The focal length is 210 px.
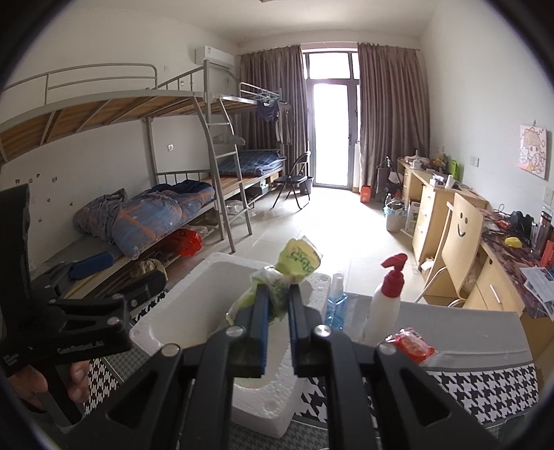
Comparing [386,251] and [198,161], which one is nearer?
[386,251]

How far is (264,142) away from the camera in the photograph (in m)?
3.662

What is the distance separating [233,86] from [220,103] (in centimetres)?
221.5

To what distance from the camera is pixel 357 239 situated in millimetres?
2148

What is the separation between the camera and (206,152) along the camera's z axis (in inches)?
120.76

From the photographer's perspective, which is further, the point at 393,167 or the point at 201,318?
the point at 393,167

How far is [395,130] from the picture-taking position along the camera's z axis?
107.94 inches

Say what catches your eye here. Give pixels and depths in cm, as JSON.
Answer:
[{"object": "red packet", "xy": [411, 346], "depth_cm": 26.8}, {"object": "blue bottle", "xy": [336, 304], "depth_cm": 31.5}]

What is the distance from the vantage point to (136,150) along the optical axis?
192.0 centimetres

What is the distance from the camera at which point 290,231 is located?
236.1 cm

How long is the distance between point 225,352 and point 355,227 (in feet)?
8.242

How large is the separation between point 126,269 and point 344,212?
8.649 ft

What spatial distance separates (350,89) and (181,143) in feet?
9.446

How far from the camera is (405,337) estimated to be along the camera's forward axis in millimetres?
291

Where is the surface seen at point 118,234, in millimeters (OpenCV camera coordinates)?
(-990, -8, 1057)

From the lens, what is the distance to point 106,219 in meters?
1.299

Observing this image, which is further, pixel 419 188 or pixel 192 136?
pixel 192 136

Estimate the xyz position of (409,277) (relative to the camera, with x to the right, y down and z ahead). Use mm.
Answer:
(1131, 352, 1548)
